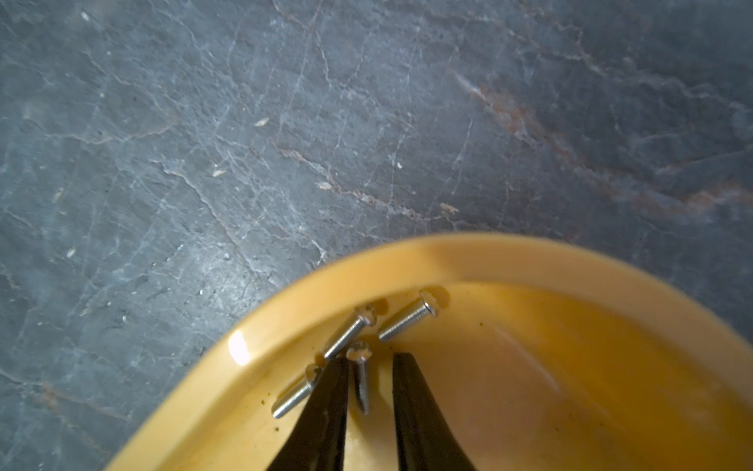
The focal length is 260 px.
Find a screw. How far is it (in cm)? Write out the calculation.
Pixel: (424, 306)
Edges: (385, 341), (435, 298)
Span in the image = sqrt((435 - 385)^2 + (341 - 298)^2) = 66 px
Real span: about 2.3 cm
Depth = focal length * real span / span in the image = 260 * 2.3 / 66 = 9.1 cm
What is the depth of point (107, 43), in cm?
10.2
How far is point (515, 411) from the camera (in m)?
0.097
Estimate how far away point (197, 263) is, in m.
0.102
